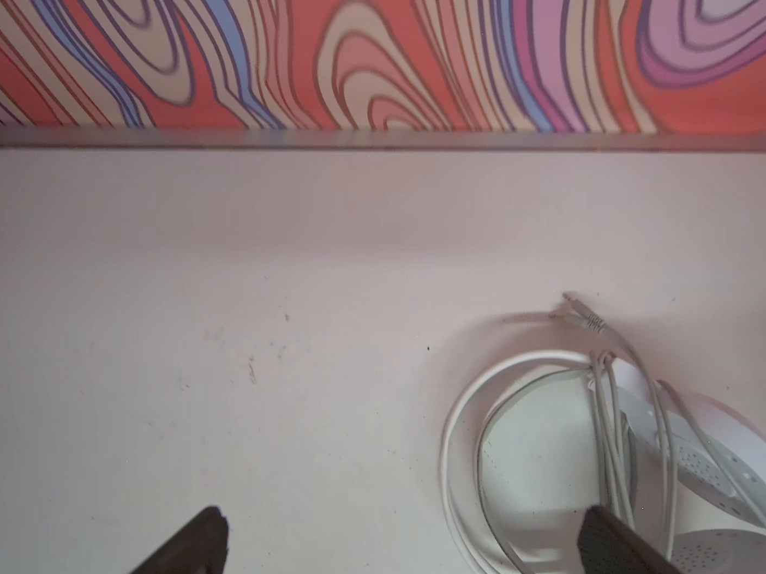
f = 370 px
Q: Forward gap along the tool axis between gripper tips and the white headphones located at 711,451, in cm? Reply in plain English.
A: Projected onto the approach axis, the distance from the fingertips to the white headphones located at 711,451 comes to 10.3 centimetres.
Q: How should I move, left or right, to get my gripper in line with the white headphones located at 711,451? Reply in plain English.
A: Horizontally, the white headphones located at 711,451 is offset from the gripper to the right.
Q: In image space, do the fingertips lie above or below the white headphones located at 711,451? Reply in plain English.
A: In the image, the fingertips are below the white headphones located at 711,451.
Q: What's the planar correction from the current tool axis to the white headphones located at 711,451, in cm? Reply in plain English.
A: The sideways and vertical offset from the gripper's axis to the white headphones located at 711,451 is 19.1 centimetres to the right and 7.9 centimetres down.
